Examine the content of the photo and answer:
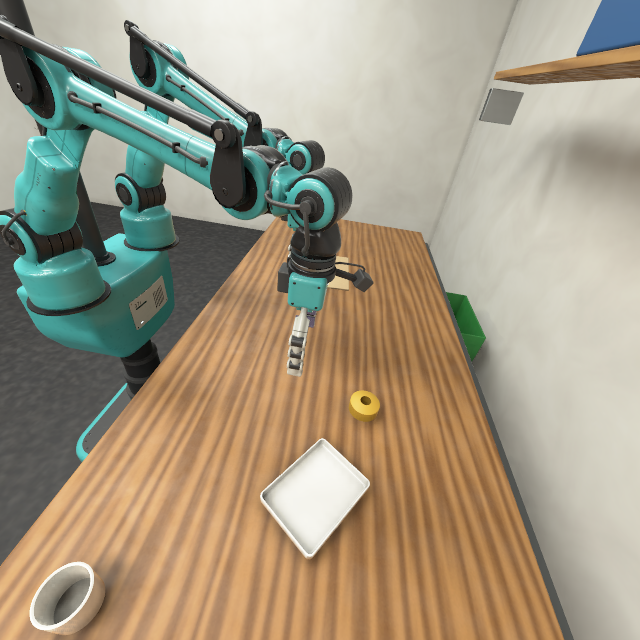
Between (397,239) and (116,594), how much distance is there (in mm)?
1754

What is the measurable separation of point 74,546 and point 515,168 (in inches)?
103.71

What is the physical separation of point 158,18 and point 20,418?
11.462 ft

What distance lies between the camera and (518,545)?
1.906 ft

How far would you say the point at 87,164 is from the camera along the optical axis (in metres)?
3.672

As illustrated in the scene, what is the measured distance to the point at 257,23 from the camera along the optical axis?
8.892 feet

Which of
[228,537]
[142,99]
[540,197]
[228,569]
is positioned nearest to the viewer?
[142,99]

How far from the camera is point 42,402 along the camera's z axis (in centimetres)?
164.6

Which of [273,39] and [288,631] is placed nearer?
[288,631]

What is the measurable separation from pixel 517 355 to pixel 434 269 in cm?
63.5

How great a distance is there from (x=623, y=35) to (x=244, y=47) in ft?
10.283

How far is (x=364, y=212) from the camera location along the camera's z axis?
11.655ft

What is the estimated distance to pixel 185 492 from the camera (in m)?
0.586

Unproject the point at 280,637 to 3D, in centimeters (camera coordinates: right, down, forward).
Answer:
(-5.8, 46.9, 44.8)

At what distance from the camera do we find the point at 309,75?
2876 millimetres

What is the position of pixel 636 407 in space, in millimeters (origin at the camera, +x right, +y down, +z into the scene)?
(1012, 280, 970)

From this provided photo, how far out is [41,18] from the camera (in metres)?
2.903

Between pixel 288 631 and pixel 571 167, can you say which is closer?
pixel 288 631

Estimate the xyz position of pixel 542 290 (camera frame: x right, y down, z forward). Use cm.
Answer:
(111.1, -14.7, 151.5)

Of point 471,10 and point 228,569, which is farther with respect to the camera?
point 471,10

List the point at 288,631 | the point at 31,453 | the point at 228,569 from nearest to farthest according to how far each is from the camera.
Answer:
1. the point at 288,631
2. the point at 228,569
3. the point at 31,453

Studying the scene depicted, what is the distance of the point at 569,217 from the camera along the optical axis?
4.655 feet

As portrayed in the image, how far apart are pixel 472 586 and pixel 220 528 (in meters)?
0.450
